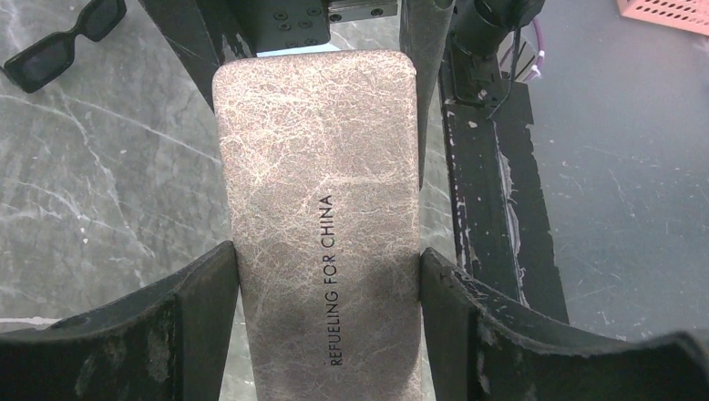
Which one's nearer, pixel <658, 329> or pixel <661, 107>?
pixel <658, 329>
Estimate how far from the lens pixel <566, 336> is.
about 68 millimetres
depth check: pixel <416, 165> vs pixel <284, 15>, which is farther
pixel <284, 15>
Pixel <11, 278> or pixel <285, 274>, farther from camera?
pixel <11, 278>
Distance from pixel <11, 278> to pixel <658, 329>?
about 653 millimetres
